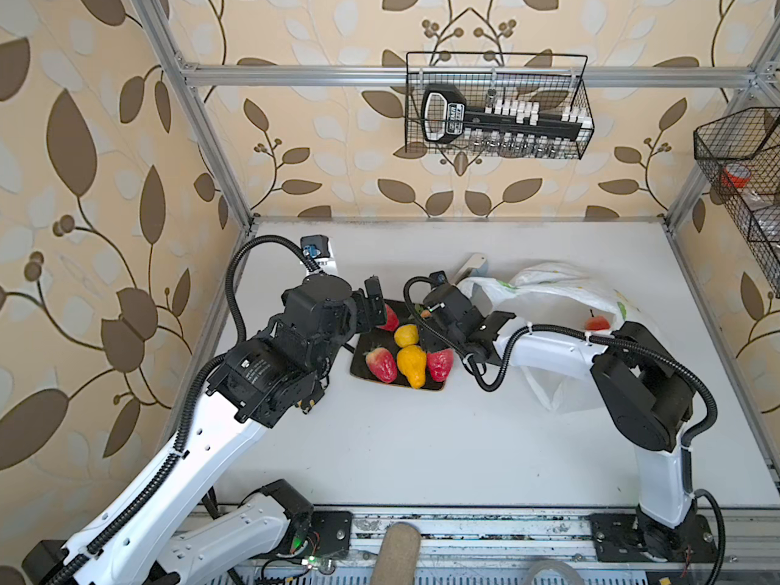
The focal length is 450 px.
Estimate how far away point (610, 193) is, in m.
1.197
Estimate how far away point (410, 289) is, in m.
0.764
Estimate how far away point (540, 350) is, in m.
0.605
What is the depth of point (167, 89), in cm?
93.7
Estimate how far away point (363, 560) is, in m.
0.730
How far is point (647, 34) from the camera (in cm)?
88.2
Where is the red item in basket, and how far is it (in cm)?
(735, 175), 89.9 cm
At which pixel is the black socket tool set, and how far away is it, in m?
(520, 126), 0.836 m
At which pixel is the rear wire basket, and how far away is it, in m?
(447, 113), 0.850 m
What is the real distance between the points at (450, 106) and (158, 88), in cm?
59.2
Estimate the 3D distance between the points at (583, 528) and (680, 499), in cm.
22.2
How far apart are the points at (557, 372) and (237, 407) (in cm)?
39.4
